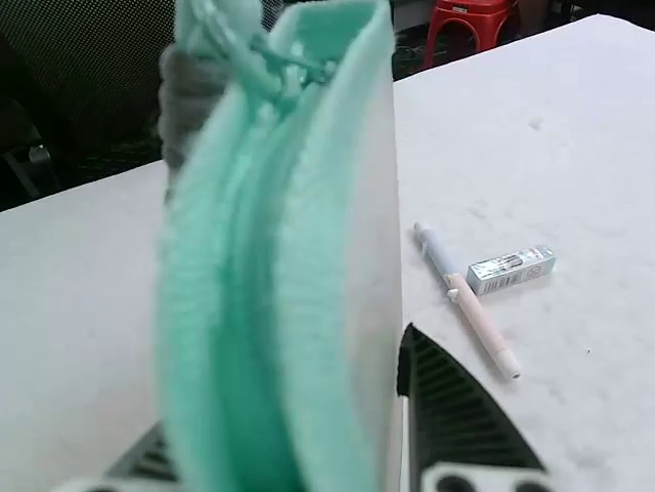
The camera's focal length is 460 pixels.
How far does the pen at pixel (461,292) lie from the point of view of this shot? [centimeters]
Roughly 30.9 centimeters from the viewpoint.

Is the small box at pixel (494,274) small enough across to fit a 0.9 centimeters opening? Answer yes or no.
No.

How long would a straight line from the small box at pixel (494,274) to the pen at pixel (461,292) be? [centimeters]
Around 2.6 centimeters.

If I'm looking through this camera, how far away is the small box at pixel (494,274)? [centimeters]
It's 31.1 centimeters away.

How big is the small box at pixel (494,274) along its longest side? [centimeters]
It's 6.1 centimeters long.

